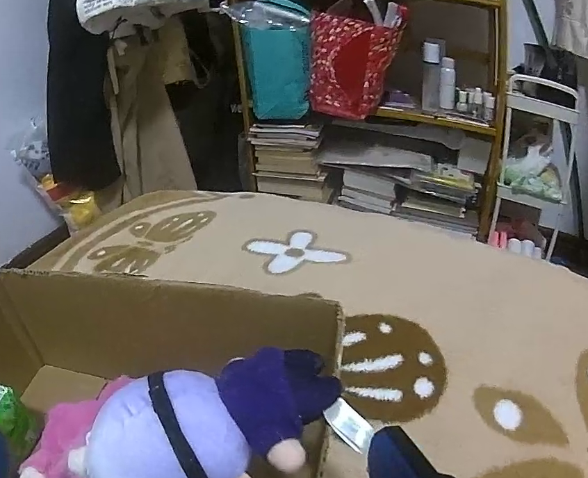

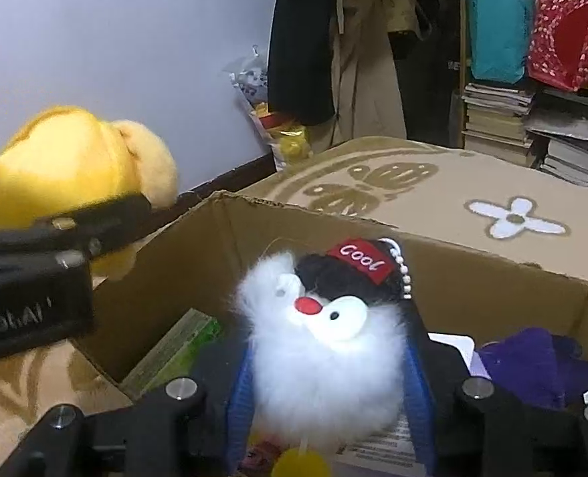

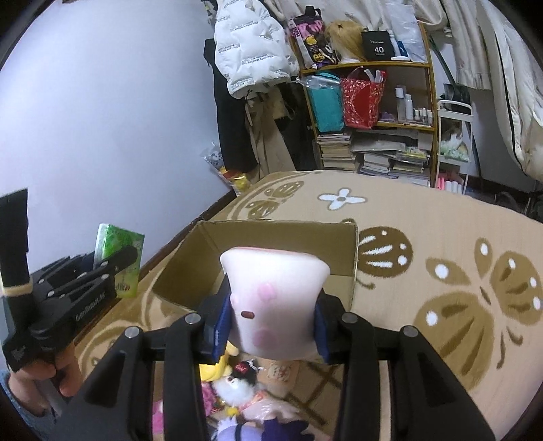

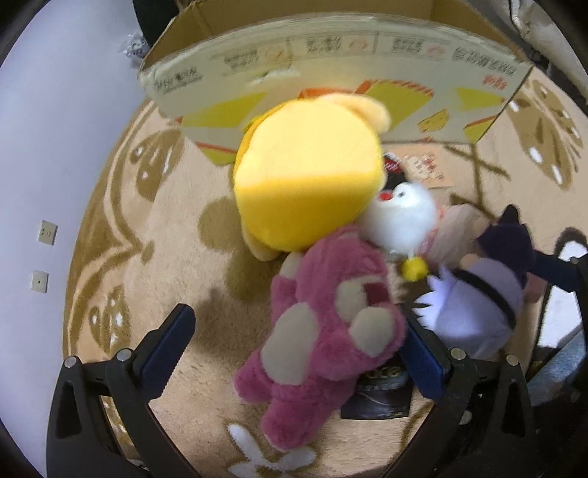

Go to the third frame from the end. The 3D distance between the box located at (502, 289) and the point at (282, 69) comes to 1022 mm.
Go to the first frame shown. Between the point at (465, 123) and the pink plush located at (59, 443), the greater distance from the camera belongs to the point at (465, 123).
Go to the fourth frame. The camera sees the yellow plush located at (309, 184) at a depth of 106 mm.
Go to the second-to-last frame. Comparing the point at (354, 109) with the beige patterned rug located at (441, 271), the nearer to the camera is the beige patterned rug located at (441, 271).
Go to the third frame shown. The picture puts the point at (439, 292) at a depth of 226 mm.
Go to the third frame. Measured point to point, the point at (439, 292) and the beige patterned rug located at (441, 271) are 40 mm apart.
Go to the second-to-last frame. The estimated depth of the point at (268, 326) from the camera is 88 mm.
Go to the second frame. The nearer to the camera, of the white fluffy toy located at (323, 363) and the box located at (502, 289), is the white fluffy toy.
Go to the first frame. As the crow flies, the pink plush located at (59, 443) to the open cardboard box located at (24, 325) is 140 mm.
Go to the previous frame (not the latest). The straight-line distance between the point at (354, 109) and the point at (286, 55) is 415 mm.
